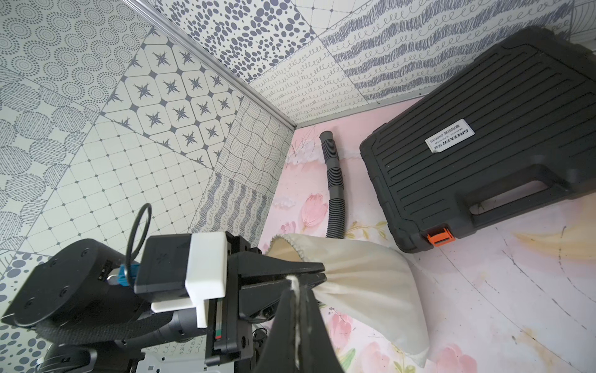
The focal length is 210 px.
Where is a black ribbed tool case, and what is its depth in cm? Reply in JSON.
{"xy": [522, 96], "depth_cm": 34.0}
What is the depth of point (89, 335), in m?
0.158
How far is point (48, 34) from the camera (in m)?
0.514
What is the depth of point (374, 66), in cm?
56.7
